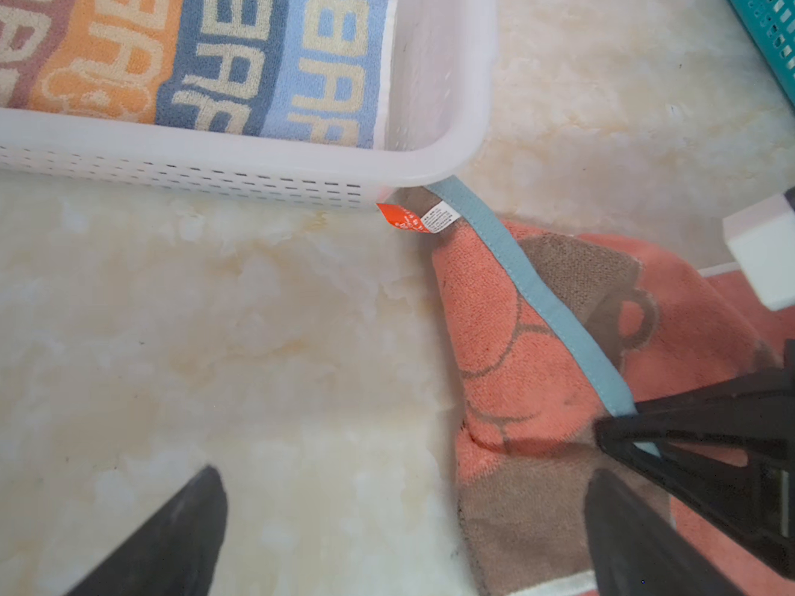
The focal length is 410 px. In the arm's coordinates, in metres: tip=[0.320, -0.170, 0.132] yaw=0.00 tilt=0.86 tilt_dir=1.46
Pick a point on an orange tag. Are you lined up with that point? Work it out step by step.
Orange tag: pixel (393, 218)
Spot straight below the gripper: (369, 463)
Error right in the image: about 0.009 m
Error up in the image: about 0.115 m
Image right, in the arm's axes = (cos(yaw), sin(yaw)) = (cos(0.00), sin(0.00)) = (1.000, 0.000)
Image up, in the arm's axes = (-sin(yaw), cos(yaw)) = (0.000, 1.000)
Move = error right * image right + error up * image up = 0.009 * (1.000, 0.000) + 0.115 * (0.000, 1.000) = (0.009, 0.115) m
Target = tip + move = (0.320, -0.170) + (0.009, 0.115) = (0.329, -0.055) m
Length of the move = sqrt(0.009^2 + 0.115^2) = 0.115 m
Lined up (within 0.02 m)? 0.115 >= 0.02, so no
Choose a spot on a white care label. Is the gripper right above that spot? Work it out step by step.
White care label: pixel (441, 218)
Spot straight below the gripper: (369, 463)
Error right in the image: about 0.033 m
Error up in the image: about 0.112 m
Image right, in the arm's axes = (cos(yaw), sin(yaw)) = (cos(0.00), sin(0.00)) = (1.000, 0.000)
Image up, in the arm's axes = (-sin(yaw), cos(yaw)) = (0.000, 1.000)
Move = error right * image right + error up * image up = 0.033 * (1.000, 0.000) + 0.112 * (0.000, 1.000) = (0.033, 0.112) m
Target = tip + move = (0.320, -0.170) + (0.033, 0.112) = (0.353, -0.058) m
Length of the move = sqrt(0.033^2 + 0.112^2) = 0.117 m
Lined up (within 0.02 m)? 0.117 >= 0.02, so no
